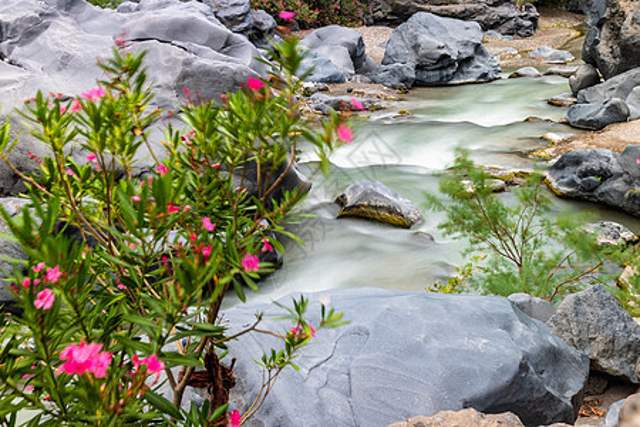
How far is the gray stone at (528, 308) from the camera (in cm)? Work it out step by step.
Edges: (508, 295), (552, 315)
Physical span ~ 35.8 cm
Span in the image = sqrt((552 - 508)**2 + (315 - 295)**2) = 48 px
Focal length ~ 470 px
Distance = focal length * physical span / span in the image = 470 * 35.8 / 48 = 350.5 cm
